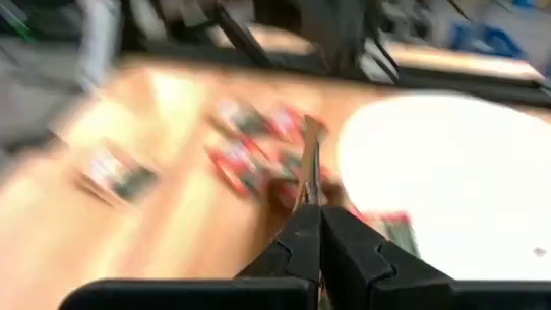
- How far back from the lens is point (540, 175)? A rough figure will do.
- Roughly 0.39 m.
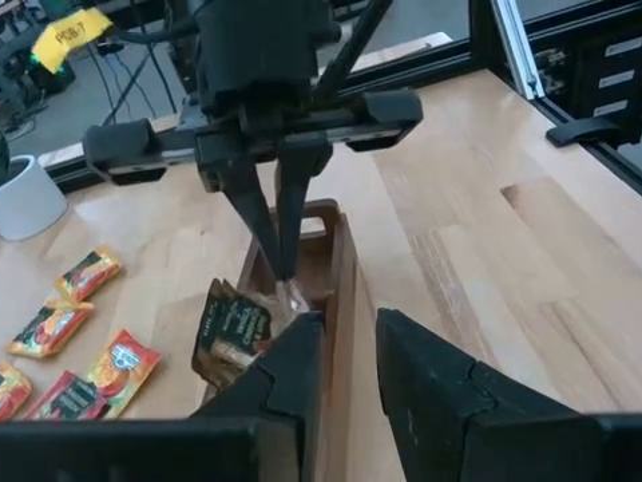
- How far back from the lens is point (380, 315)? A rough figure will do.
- Roughly 0.10 m.
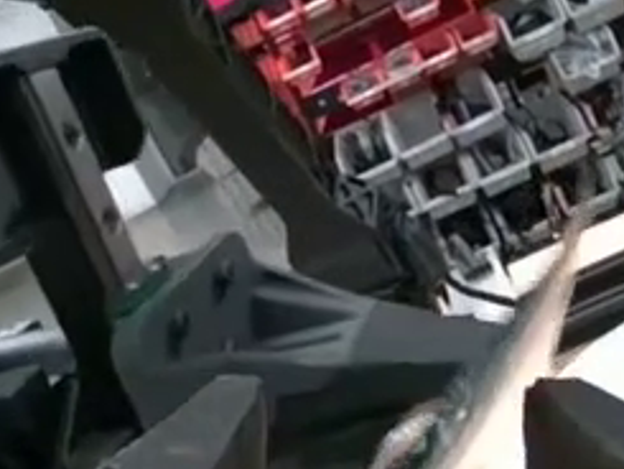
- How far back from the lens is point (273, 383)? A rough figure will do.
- Roughly 0.17 m.
